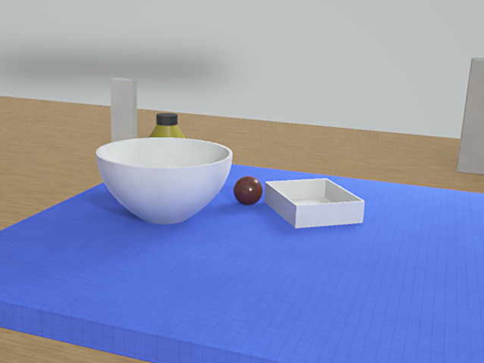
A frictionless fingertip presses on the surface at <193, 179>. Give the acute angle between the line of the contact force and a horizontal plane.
approx. 11 degrees

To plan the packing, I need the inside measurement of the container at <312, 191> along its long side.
approx. 4.1 inches

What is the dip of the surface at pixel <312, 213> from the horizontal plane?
approx. 90 degrees

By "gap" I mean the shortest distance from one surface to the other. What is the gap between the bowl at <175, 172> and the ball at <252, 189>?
approx. 1.3 inches

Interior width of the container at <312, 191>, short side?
approx. 3.5 inches

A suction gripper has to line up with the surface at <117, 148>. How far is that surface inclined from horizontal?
approx. 85 degrees

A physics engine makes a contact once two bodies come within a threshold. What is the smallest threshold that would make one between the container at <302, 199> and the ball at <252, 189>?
approx. 0.3 inches

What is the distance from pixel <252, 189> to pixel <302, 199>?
approx. 3.5 inches

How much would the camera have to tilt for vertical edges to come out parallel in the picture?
approx. 16 degrees

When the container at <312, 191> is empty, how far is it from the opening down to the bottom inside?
approx. 1.1 inches

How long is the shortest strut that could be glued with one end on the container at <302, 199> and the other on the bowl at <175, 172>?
approx. 2.9 inches

